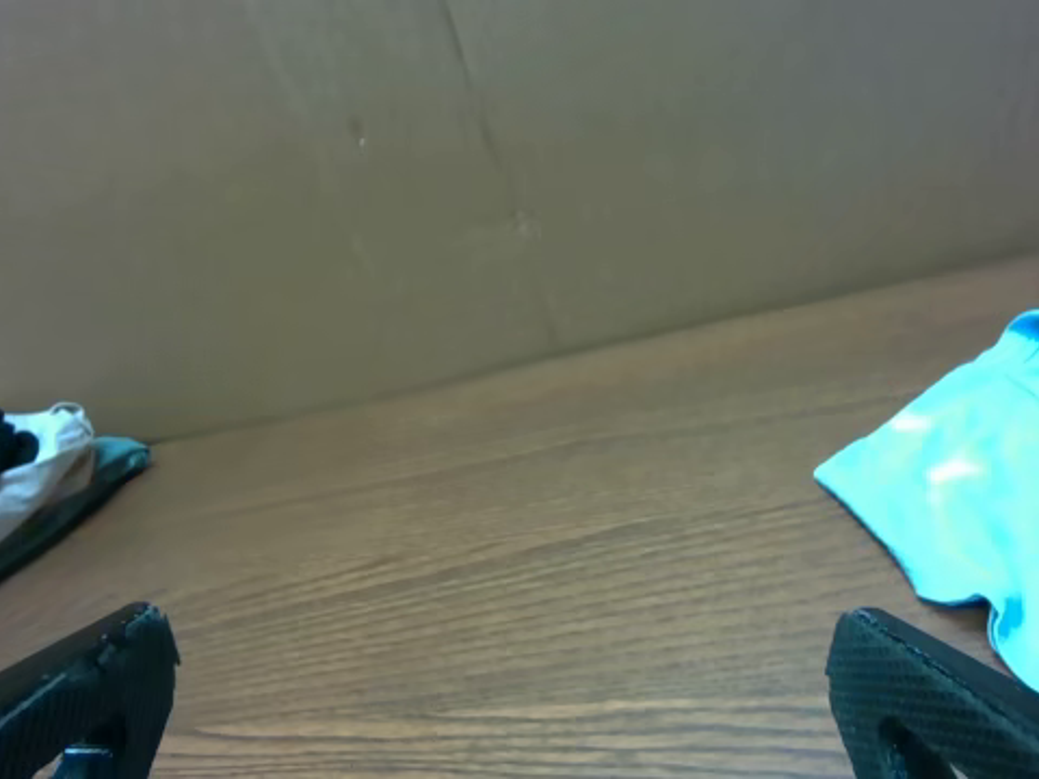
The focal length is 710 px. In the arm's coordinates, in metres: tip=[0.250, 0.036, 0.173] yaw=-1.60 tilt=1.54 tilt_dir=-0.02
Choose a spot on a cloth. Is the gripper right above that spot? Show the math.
Cloth: at (1018, 485)
Going straight down, the gripper lands: below the picture
Offset right in the picture: about 0.202 m
Offset up in the picture: about 0.214 m
Picture right, in the arm's axes = (cos(yaw), sin(yaw)) = (cos(-1.60), sin(-1.60)) = (-0.029, -1.000)
Picture up, in the arm's axes = (-sin(yaw), cos(yaw)) = (1.000, -0.029)
Move = offset right * picture right + offset up * picture up = 0.202 * (-0.029, -1.000) + 0.214 * (1.000, -0.029) = (0.208, -0.208) m
Target = tip + move = (0.250, 0.036) + (0.208, -0.208) = (0.458, -0.172) m
Length of the move = sqrt(0.208^2 + (-0.208)^2) = 0.294 m
Lined up (within 0.02 m)? 0.294 >= 0.02, so no
